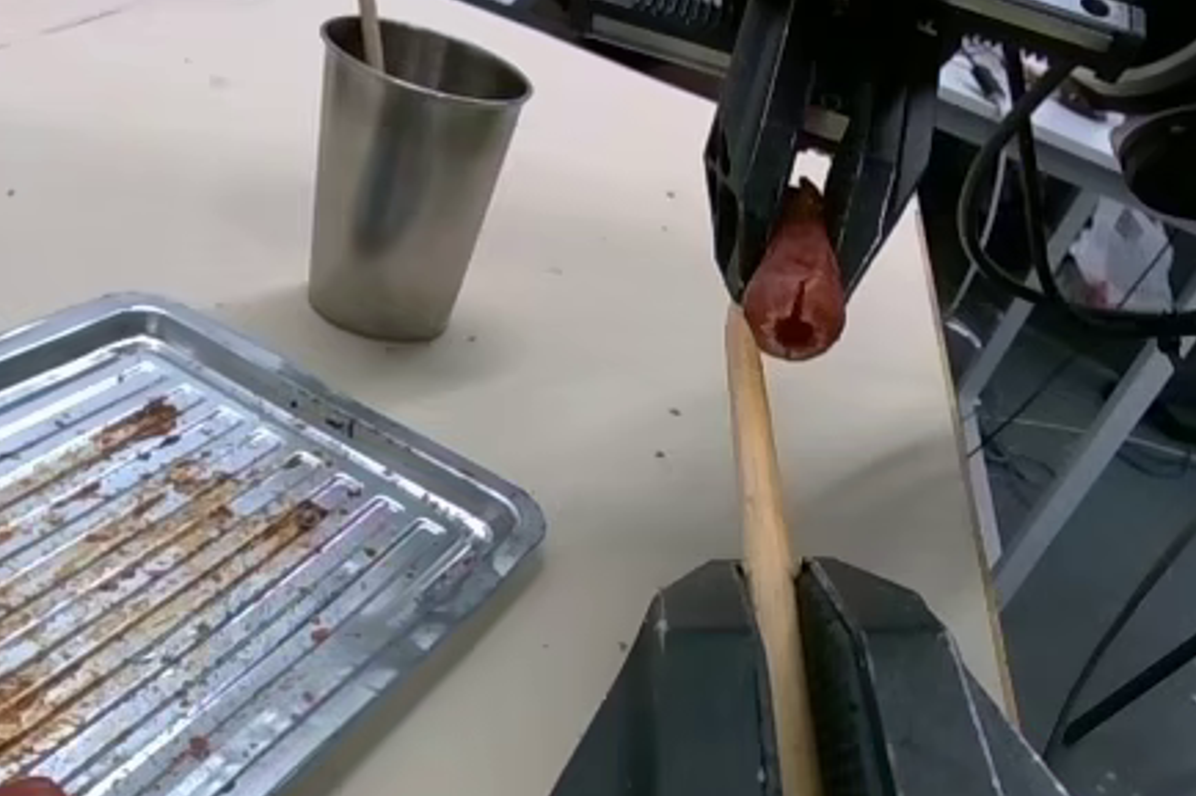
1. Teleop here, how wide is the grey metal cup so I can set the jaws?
I'd estimate 6 cm.
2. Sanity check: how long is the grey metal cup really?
Approximately 10 cm.
